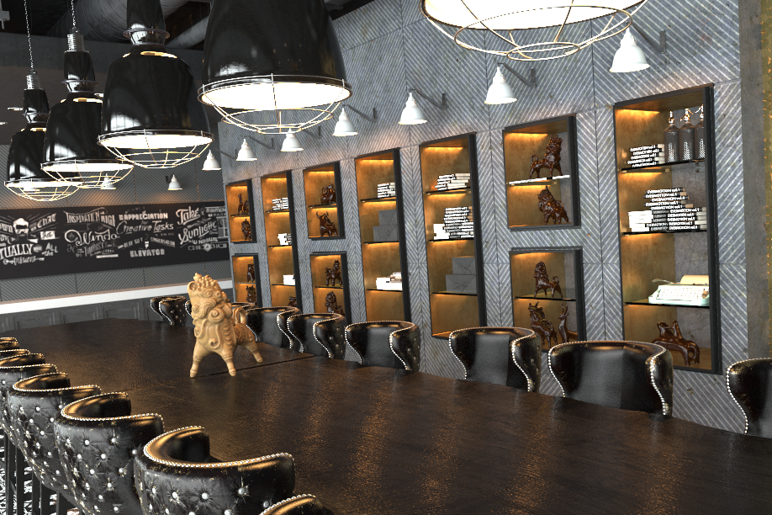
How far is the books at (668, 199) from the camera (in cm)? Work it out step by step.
Edge pixels: (649, 199), (688, 197)
Physical span: about 26.4 cm
Apparent span = sqrt((688 - 649)^2 + (199 - 197)^2) = 39 px
Focal length: about 750 px
Depth = focal length * physical span / apparent span = 750 * 26.4 / 39 = 507.7 cm
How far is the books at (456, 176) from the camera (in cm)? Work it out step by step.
Edge pixels: (438, 177), (469, 175)
Physical span: about 28.7 cm
Apparent span = sqrt((469 - 438)^2 + (177 - 175)^2) = 31 px
Depth = focal length * physical span / apparent span = 750 * 28.7 / 31 = 694.4 cm
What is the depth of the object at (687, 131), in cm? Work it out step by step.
Edge pixels: (687, 108), (687, 161)
Physical span: about 34.8 cm
Apparent span = 161 - 108 = 53 px
Depth = focal length * physical span / apparent span = 750 * 34.8 / 53 = 492.5 cm
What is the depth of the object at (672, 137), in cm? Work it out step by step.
Edge pixels: (671, 111), (672, 162)
Physical span: about 34.2 cm
Apparent span = sqrt((672 - 671)^2 + (162 - 111)^2) = 51 px
Depth = focal length * physical span / apparent span = 750 * 34.2 / 51 = 502.9 cm
